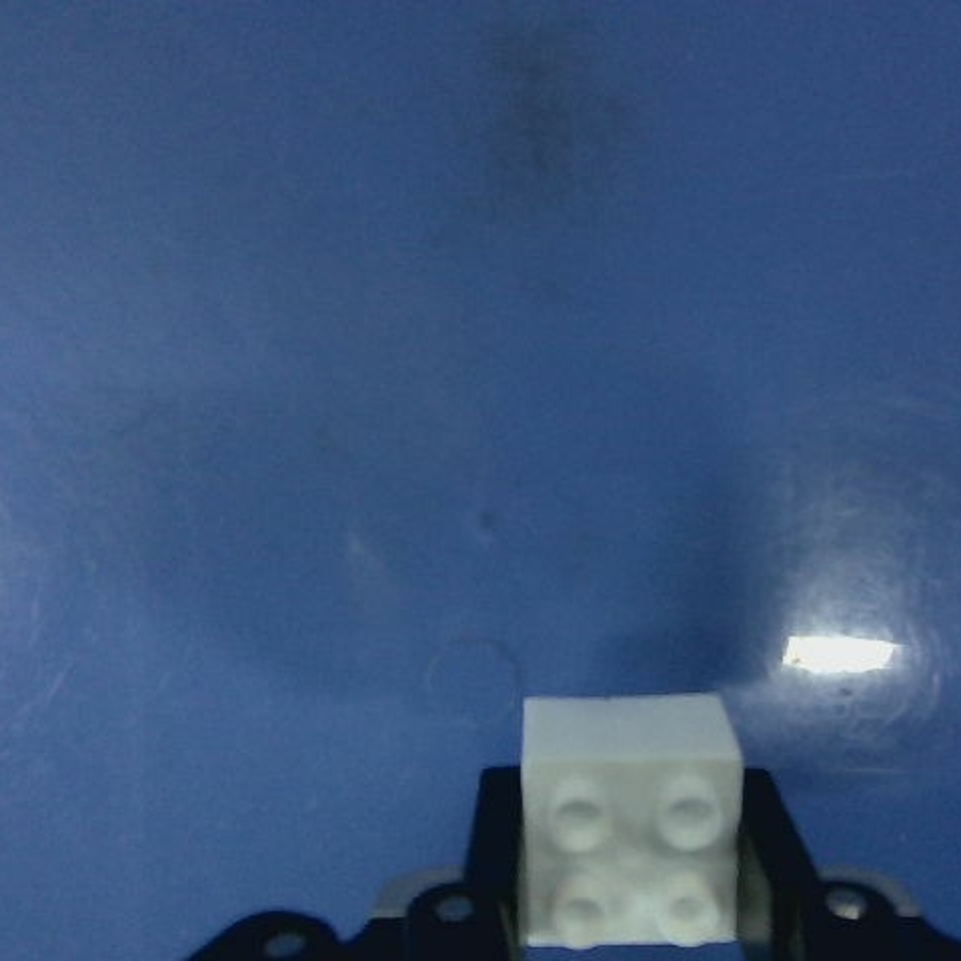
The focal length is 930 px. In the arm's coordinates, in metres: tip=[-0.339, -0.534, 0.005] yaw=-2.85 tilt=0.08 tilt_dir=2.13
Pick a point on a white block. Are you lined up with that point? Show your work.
White block: at (629, 779)
Where the gripper would land: (633, 817)
Offset right in the picture ≈ -0.002 m
Offset up in the picture ≈ 0.019 m
Picture right, in the arm's axes = (cos(yaw), sin(yaw)) = (cos(-2.85), sin(-2.85)) = (-0.958, -0.287)
Picture up, in the arm's axes = (-sin(yaw), cos(yaw)) = (0.287, -0.958)
Move = offset right * picture right + offset up * picture up = -0.002 * (-0.958, -0.287) + 0.019 * (0.287, -0.958) = (0.007, -0.018) m
Goal = tip + move = (-0.339, -0.534) + (0.007, -0.018) = (-0.332, -0.552) m
Length of the move = sqrt(0.007^2 + (-0.018)^2) = 0.019 m
Lined up (within 0.02 m)? 0.019 < 0.02, so yes
